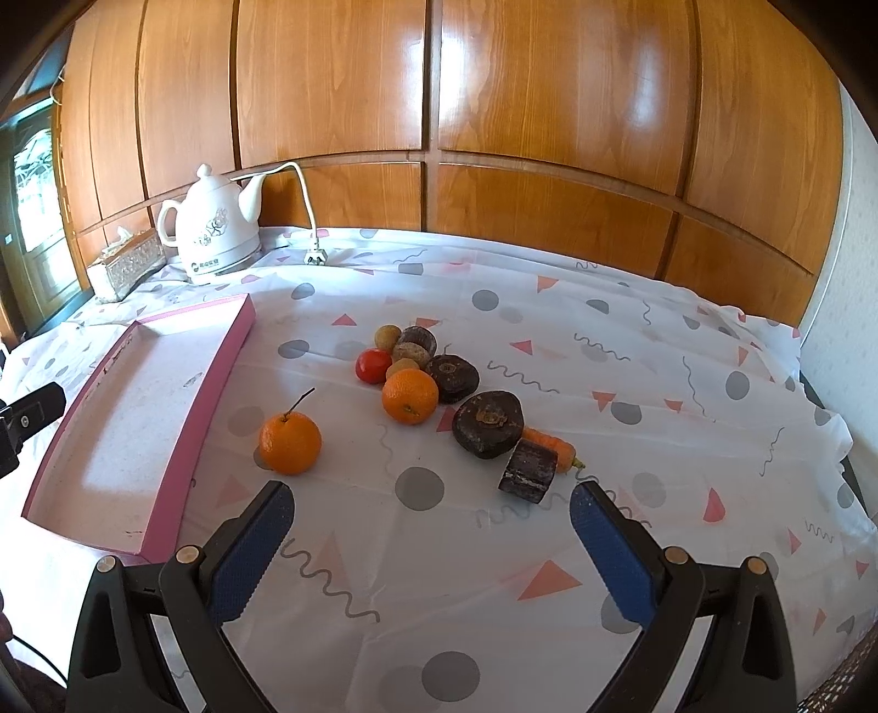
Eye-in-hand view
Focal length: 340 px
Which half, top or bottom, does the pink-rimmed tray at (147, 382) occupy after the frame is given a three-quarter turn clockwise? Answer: bottom
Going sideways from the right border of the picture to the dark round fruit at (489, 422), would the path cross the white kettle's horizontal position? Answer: no
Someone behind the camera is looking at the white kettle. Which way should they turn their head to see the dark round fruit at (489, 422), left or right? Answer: right
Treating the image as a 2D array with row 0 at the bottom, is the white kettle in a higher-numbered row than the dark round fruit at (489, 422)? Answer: yes
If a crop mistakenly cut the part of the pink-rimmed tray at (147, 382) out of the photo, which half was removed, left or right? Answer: left
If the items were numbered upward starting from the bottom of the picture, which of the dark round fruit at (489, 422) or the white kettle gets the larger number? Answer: the white kettle
